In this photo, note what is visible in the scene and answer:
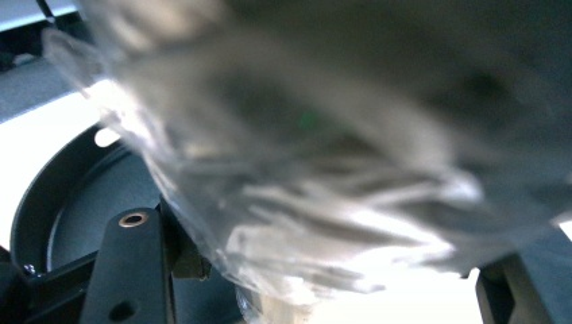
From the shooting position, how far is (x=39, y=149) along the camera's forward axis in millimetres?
324

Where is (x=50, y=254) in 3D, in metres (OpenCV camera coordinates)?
(-0.187, 0.073, 0.231)

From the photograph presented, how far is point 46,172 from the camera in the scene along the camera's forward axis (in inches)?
9.69

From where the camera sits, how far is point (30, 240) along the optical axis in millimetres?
221

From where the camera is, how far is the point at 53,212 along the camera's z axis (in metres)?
0.249

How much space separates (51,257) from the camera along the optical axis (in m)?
0.229

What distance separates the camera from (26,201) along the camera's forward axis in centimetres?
22.4

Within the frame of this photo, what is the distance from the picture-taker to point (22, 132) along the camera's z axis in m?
0.341

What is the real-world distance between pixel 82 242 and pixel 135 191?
0.195 ft

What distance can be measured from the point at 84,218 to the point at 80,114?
18.1 cm

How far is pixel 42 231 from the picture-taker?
23.4 centimetres

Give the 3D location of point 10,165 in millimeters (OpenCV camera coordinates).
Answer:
(-290, 3, 305)

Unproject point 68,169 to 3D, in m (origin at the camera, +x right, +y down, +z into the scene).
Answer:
(-0.201, 0.007, 0.268)

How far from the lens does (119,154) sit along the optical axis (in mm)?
311
